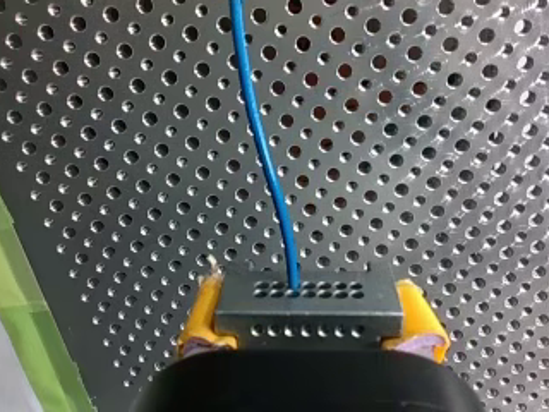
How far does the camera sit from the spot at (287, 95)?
307 millimeters
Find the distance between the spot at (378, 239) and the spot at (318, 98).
102 millimeters
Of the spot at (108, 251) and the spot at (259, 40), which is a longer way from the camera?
The spot at (108, 251)
